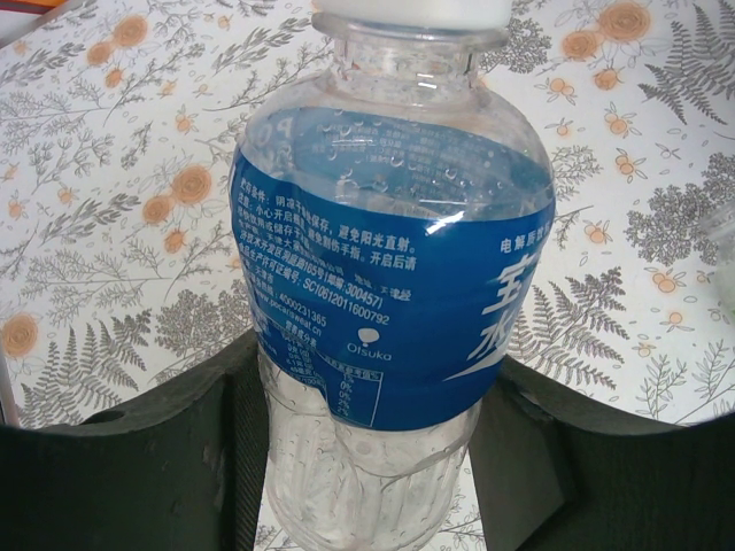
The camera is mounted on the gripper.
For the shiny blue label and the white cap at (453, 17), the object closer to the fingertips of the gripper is the shiny blue label.
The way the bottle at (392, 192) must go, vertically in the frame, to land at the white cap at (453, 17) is up.
